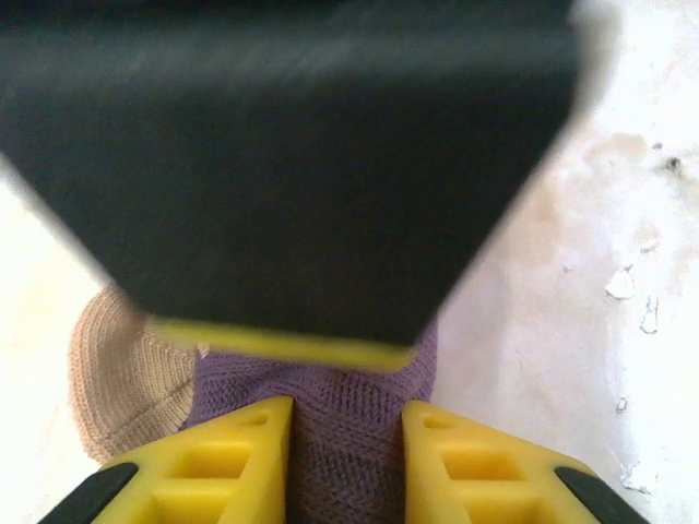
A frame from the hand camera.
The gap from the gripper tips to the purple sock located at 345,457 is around 0.013 m.
